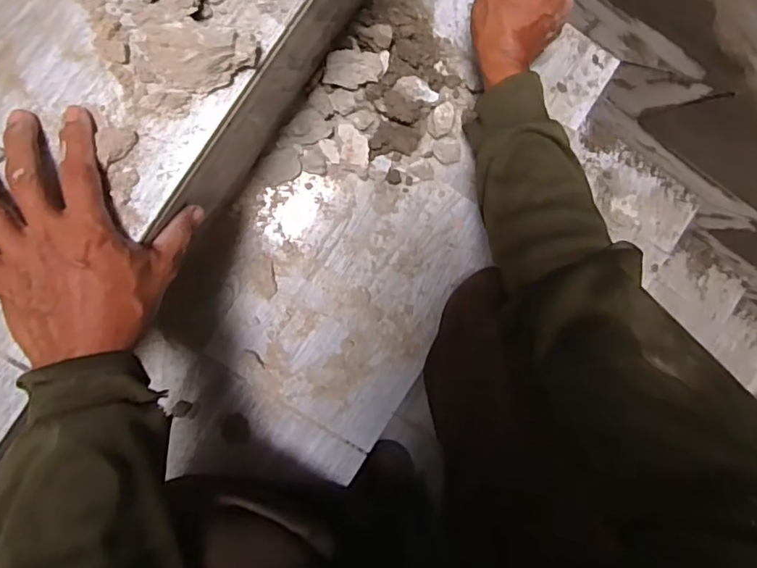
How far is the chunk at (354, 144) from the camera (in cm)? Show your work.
Edges: (349, 123), (357, 170)
Physical size ≈ 4.7 cm
Apparent size = √((357 - 349)² + (170 - 123)²) = 48 px
Focal length ≈ 560 px
Depth = focal length · physical size / apparent size = 560 · 4.7 / 48 = 54.8 cm
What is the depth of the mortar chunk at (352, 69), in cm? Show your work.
Edges: (324, 68), (386, 70)
Physical size ≈ 6.1 cm
Apparent size = √((386 - 324)² + (70 - 68)²) = 62 px
Depth = focal length · physical size / apparent size = 560 · 6.1 / 62 = 55.1 cm
